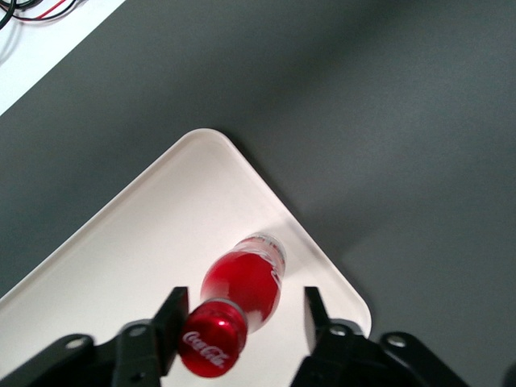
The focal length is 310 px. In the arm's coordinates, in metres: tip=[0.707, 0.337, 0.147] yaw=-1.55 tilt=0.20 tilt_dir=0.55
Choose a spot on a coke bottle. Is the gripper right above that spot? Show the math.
Coke bottle: at (243, 295)
Spot straight below the gripper: (242, 300)
Offset right in the image: about -0.002 m
Offset up in the image: about -0.001 m
Image right, in the arm's axes = (cos(yaw), sin(yaw)) = (cos(-1.55), sin(-1.55)) = (0.021, -1.000)
Image up, in the arm's axes = (-sin(yaw), cos(yaw)) = (1.000, 0.021)
Move = offset right * image right + offset up * image up = -0.002 * (0.021, -1.000) + (-0.001) * (1.000, 0.021) = (-0.001, 0.002) m
Target = tip + move = (0.707, 0.337) + (-0.001, 0.002) = (0.706, 0.339) m
Length of the move = sqrt((-0.001)^2 + 0.002^2) = 0.002 m
Lined up (within 0.02 m)? 0.002 < 0.02, so yes
